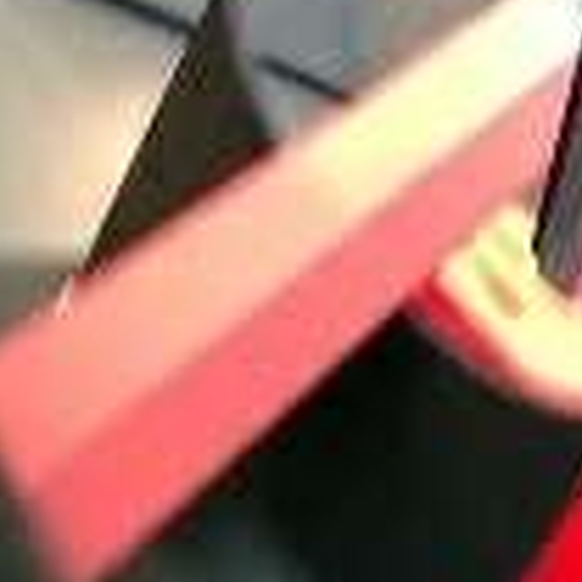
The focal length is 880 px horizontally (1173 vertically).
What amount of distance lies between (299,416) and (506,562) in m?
0.050

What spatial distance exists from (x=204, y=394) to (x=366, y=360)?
0.059m

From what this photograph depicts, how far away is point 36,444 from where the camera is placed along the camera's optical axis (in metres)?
0.123

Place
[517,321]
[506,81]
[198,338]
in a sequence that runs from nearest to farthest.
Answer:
1. [198,338]
2. [506,81]
3. [517,321]

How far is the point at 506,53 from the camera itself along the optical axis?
0.186 meters

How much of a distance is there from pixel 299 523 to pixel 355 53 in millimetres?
490

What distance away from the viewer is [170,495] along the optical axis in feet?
0.454

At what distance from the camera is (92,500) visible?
0.128 meters

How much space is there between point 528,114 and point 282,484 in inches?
3.23

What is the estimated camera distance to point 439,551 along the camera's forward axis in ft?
0.597

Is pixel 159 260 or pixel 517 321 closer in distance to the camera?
pixel 159 260

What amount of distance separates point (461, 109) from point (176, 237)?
0.064 meters

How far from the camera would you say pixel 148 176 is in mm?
219

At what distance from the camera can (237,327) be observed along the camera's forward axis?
0.459 ft

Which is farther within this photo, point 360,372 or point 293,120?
point 293,120

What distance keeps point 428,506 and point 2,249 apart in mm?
115

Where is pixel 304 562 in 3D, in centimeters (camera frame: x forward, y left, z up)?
(19.7, -0.3, -4.5)

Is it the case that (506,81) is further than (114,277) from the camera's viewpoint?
Yes

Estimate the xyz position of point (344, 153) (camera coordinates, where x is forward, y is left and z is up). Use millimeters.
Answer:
(162, -10, 19)

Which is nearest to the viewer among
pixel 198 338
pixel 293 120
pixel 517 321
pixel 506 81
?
pixel 198 338

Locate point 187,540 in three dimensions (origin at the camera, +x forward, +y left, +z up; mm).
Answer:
(179, 20, -37)

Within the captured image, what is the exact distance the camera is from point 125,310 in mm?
137

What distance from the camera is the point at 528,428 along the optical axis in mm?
172
